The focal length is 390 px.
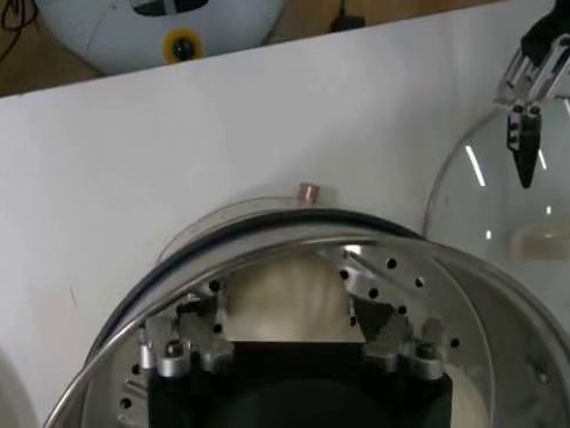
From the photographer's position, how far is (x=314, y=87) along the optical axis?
0.379m

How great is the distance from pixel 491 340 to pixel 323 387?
198 mm

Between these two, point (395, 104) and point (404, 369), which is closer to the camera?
point (404, 369)

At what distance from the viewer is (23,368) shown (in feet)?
1.162

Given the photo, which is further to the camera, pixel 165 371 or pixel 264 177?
pixel 264 177

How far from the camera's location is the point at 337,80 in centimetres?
38.3

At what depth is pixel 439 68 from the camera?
40.5 cm

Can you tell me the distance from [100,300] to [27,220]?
0.098 metres

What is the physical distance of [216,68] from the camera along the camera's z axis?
357mm

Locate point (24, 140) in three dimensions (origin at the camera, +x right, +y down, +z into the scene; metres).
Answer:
(-0.229, -0.065, 0.327)

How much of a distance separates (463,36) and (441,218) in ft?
0.620

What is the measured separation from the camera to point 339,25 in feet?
3.392

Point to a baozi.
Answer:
[286, 305]

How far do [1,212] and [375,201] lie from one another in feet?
1.162

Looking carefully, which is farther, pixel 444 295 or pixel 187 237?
pixel 187 237

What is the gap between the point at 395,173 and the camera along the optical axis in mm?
407

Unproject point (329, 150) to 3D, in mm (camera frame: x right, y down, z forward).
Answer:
(44, -63, 389)

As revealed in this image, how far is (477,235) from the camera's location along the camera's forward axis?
433 mm
